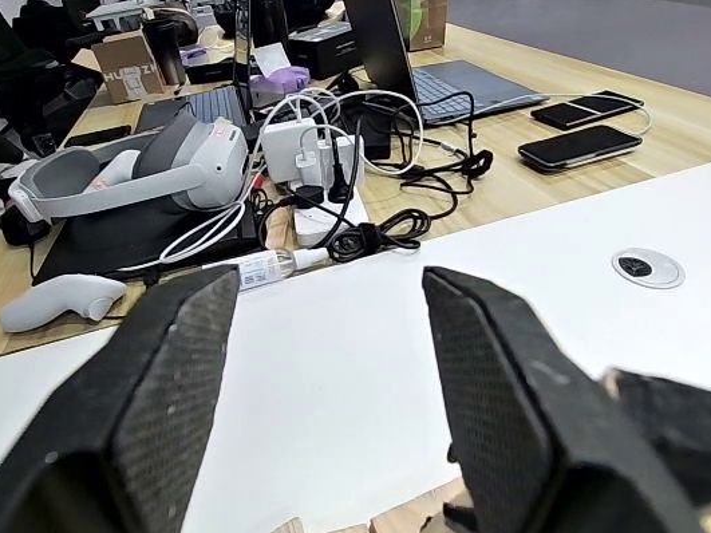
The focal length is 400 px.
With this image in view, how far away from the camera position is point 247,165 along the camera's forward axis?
1.810ft

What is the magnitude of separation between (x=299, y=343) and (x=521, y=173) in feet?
1.342

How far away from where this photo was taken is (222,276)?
0.089m

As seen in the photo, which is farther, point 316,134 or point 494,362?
point 316,134

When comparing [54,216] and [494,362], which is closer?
[494,362]

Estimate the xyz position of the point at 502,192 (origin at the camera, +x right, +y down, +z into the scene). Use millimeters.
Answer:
(196, -100, 553)

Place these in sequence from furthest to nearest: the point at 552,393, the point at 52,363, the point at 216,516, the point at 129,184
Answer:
the point at 129,184, the point at 52,363, the point at 216,516, the point at 552,393

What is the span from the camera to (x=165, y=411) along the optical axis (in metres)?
0.062

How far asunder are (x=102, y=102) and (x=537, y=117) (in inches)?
43.28

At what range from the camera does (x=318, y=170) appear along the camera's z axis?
1.697 ft

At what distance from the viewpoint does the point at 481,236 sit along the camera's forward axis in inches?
18.53

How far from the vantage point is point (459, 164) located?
1.944 ft

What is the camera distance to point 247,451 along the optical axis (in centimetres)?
29.9

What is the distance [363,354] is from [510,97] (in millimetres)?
639

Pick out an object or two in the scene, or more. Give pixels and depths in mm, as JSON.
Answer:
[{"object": "VR headset", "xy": [174, 162], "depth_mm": 463}]

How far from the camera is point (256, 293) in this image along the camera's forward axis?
1.406 ft

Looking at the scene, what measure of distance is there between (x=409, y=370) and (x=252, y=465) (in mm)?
142

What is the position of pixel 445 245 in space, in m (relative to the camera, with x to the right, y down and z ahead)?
(0.101, -0.024, 0.465)
